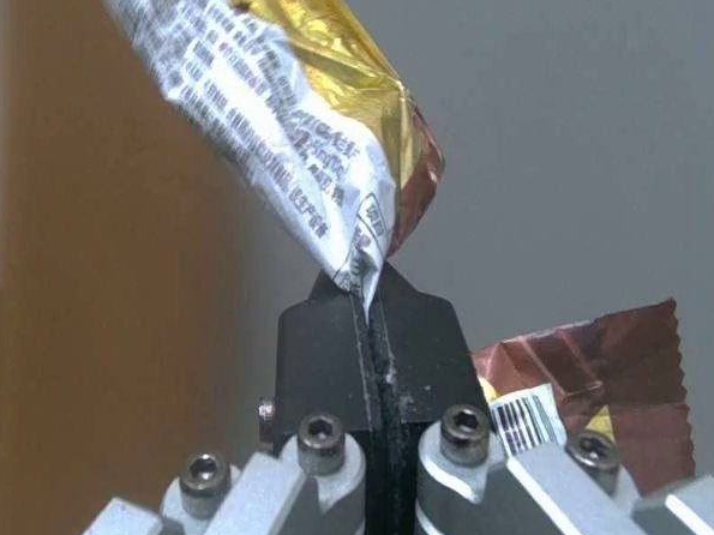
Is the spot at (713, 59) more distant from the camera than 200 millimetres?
yes
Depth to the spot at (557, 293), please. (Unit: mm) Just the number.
490
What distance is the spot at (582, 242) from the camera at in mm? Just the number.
481
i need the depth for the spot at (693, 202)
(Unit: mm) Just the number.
454
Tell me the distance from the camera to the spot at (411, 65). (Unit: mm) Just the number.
517
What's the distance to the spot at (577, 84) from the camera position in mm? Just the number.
474
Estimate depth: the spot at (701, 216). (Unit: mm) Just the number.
453
